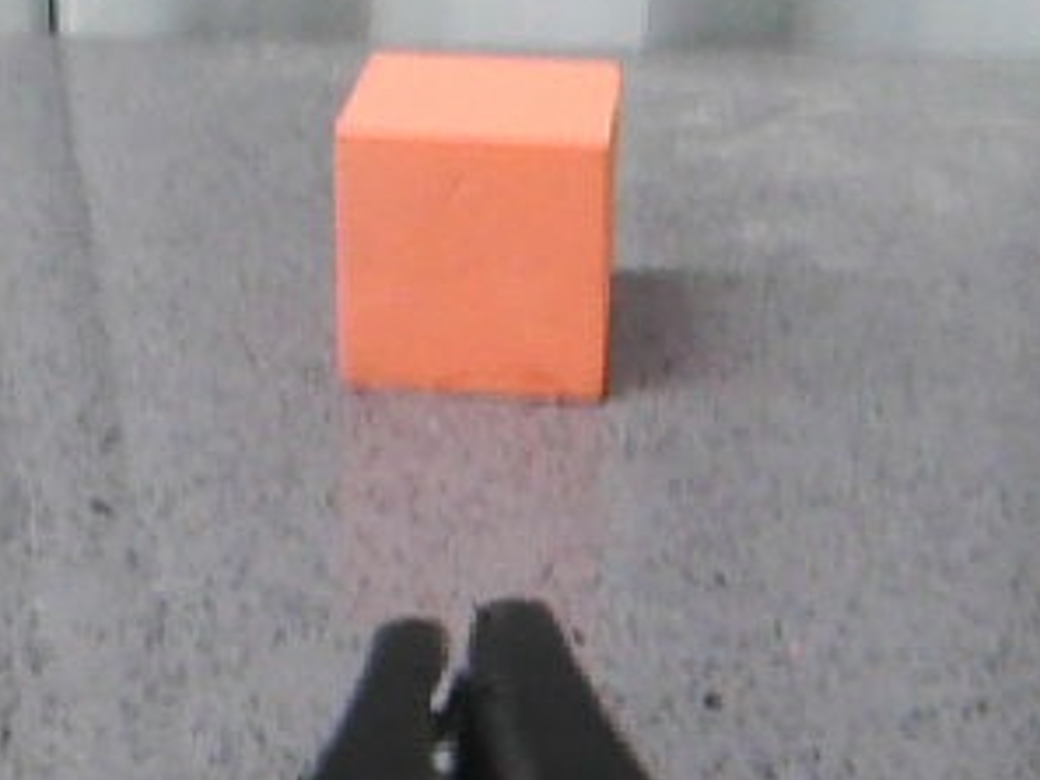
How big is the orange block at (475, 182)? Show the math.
Real size: about 7.9 cm
Edge pixels: (464, 389), (482, 58)
Size in pixels = sqrt((482 - 464)^2 + (389 - 58)^2) = 331 px
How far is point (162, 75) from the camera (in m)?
0.625
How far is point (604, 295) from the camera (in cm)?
37.4
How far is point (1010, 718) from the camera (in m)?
0.281
